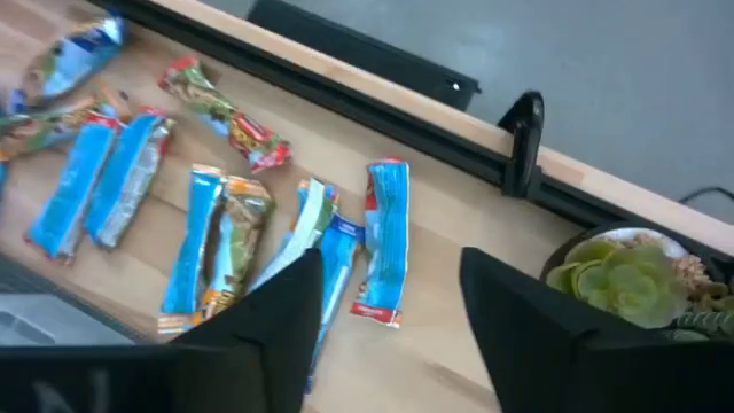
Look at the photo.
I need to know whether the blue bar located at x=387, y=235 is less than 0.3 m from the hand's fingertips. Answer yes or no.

yes

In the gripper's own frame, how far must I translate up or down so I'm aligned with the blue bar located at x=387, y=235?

0.060 m down

